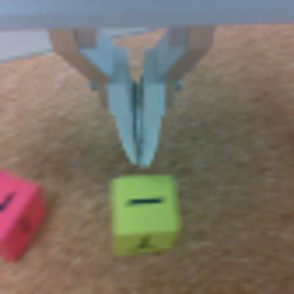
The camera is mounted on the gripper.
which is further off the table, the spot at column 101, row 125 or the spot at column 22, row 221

the spot at column 22, row 221

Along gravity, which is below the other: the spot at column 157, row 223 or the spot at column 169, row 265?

the spot at column 169, row 265

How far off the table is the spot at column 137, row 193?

0.035 m

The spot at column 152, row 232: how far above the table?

0.034 m

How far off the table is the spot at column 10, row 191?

0.038 m

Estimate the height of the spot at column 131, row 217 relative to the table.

0.035 m

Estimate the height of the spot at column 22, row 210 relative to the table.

0.036 m

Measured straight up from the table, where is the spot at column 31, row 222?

0.015 m

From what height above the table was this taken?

0.224 m

